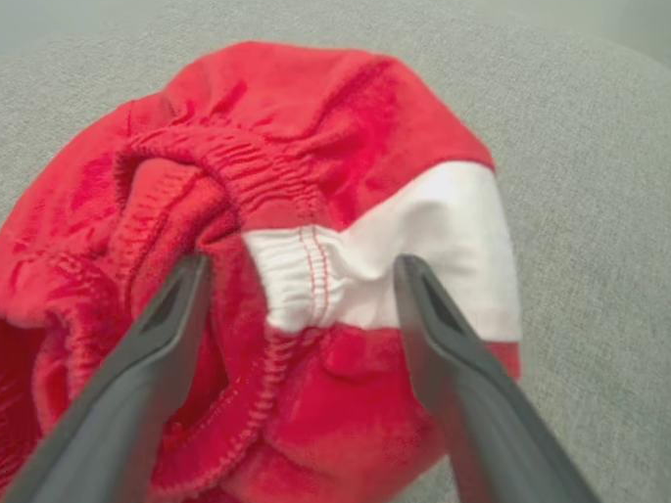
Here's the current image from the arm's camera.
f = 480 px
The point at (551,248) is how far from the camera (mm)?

about 243 millimeters

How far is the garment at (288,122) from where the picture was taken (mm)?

about 113 millimeters

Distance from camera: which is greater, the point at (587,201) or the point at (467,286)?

the point at (587,201)

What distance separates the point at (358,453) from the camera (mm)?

about 104 millimeters

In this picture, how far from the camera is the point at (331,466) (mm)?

about 103 millimeters

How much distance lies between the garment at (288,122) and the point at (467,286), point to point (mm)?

about 55 millimeters

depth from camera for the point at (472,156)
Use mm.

about 109 millimeters

